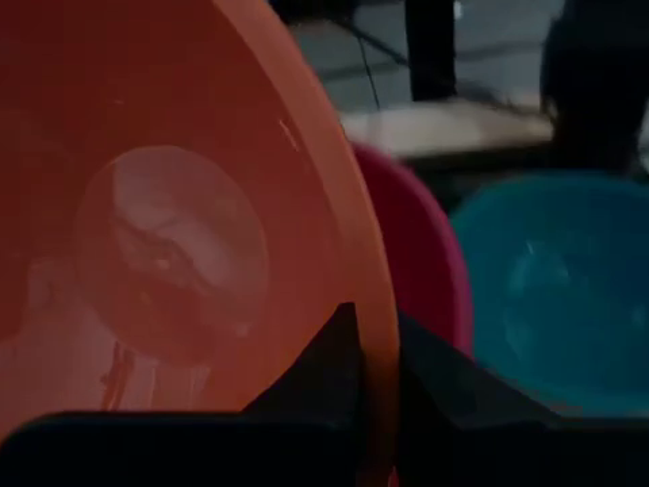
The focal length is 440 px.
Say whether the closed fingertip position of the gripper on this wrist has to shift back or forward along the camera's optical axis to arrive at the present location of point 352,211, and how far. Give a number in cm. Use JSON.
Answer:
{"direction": "back", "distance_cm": 2.9}

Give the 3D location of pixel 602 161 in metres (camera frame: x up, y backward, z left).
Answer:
(0.057, -0.305, -0.195)

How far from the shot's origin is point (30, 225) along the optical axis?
15.6 cm

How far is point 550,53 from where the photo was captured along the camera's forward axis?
0.26 metres

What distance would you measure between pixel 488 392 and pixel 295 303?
0.242 feet

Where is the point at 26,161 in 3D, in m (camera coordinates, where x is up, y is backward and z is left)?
(0.028, -0.150, 0.102)

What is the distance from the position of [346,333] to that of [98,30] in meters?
0.11

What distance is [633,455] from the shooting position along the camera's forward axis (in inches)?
1.35

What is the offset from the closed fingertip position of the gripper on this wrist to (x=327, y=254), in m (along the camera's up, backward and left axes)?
(0.016, -0.005, 0.010)

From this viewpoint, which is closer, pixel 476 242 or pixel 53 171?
pixel 53 171

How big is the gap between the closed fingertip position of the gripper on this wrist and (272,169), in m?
0.05

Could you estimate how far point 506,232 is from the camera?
0.28 meters

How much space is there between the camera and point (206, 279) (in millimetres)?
147

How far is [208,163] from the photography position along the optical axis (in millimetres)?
141

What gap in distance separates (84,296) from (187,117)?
7.8cm

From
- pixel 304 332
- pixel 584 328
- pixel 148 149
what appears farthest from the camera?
pixel 584 328

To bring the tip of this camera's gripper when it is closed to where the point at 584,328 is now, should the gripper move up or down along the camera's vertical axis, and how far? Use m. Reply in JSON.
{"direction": "down", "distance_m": 0.031}

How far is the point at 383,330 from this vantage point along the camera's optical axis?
0.08 meters

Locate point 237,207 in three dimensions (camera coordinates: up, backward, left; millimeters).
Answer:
(11, -141, 28)

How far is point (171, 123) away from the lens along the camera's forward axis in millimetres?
139

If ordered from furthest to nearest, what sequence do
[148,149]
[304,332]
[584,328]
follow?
[584,328] > [148,149] > [304,332]

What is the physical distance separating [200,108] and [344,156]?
0.07 meters

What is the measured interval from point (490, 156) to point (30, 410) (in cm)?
35.4

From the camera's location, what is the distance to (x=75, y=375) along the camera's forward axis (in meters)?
0.15

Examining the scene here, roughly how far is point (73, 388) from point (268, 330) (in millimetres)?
76

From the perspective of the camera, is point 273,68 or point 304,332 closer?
point 273,68

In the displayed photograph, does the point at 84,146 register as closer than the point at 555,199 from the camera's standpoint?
Yes
